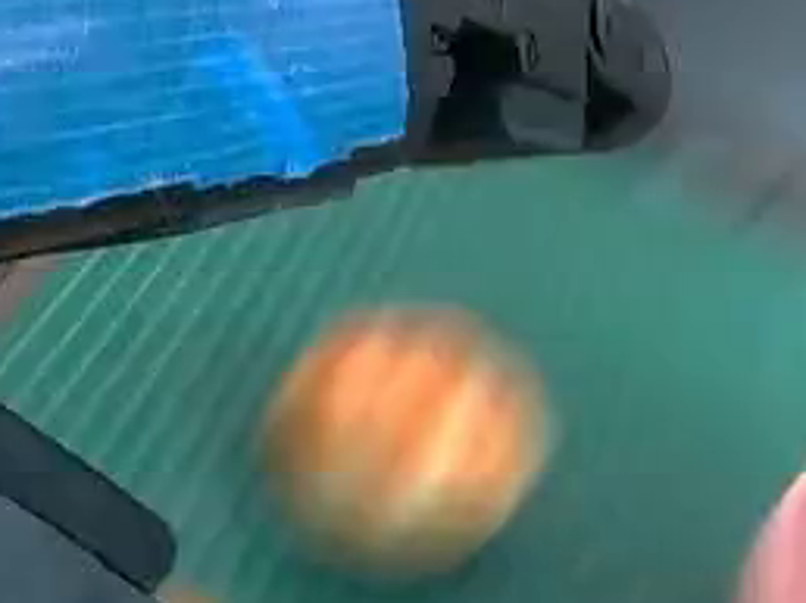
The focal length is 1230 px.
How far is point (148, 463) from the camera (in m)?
0.34
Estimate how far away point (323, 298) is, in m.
0.40
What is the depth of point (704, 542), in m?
0.37
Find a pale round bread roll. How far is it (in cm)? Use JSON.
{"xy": [407, 426], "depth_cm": 32.3}
